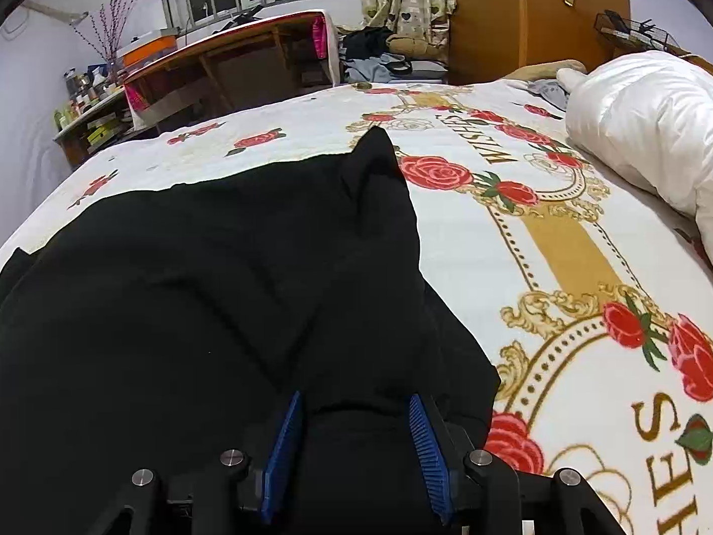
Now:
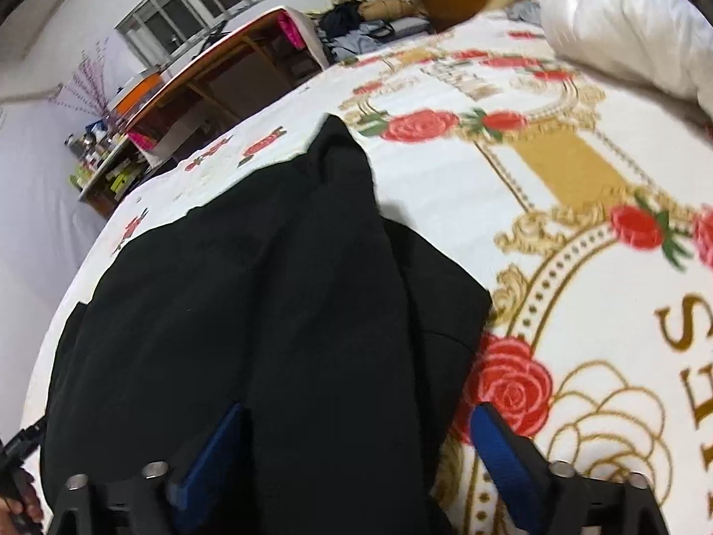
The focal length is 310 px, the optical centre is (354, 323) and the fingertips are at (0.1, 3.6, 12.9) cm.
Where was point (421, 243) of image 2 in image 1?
[438, 300]
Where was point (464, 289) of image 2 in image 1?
[483, 366]
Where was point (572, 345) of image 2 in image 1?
[562, 427]
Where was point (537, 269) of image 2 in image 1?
[537, 350]
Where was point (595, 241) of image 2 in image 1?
[589, 332]
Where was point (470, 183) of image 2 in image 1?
[480, 246]
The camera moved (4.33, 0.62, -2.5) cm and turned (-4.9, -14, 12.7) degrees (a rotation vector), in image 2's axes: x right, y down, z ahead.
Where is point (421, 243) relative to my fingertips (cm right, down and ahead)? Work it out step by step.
Same point in image 1: (438, 300)
Lens distortion: small
Without the rotation = (438, 300) rotated by (4.9, 14, -12.7) degrees = (517, 240)
Disparity in x = 517 - 421 = 96 px
Pixels from centre = 517 - 354 = 163 px
Depth = (focal length * move right - pixels from centre * move ahead) / disparity = (310 * 4.33 - 163 * (-2.5)) / 96 = (1342.3 - (-407.5)) / 96 = 1749.8 / 96 = 18.2 cm
Right of the camera ~ 4.1 cm
Down from the camera ~ -4.9 cm
Offset = (right, down, depth) - fingertips = (4.1, -4.9, 18.2) - (0.1, 3.6, 12.9) = (4.0, -8.5, 5.3) cm
Is that point where the fingertips would close? no
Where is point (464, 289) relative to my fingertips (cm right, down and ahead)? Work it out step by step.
Same point in image 1: (483, 366)
Lens distortion: small
Without the rotation = (483, 366) rotated by (4.9, 14, -12.7) degrees = (587, 301)
Disparity in x = 587 - 464 = 123 px
Pixels from centre = 587 - 354 = 233 px
Depth = (focal length * move right - pixels from centre * move ahead) / disparity = (310 * 4.33 - 233 * (-2.5)) / 123 = (1342.3 - (-582.5)) / 123 = 1924.8 / 123 = 15.6 cm
Right of the camera ~ 5.8 cm
Down from the camera ~ -1.8 cm
Offset = (right, down, depth) - fingertips = (5.8, -1.8, 15.6) - (0.1, 3.6, 12.9) = (5.7, -5.4, 2.7) cm
Is that point where the fingertips would close? no
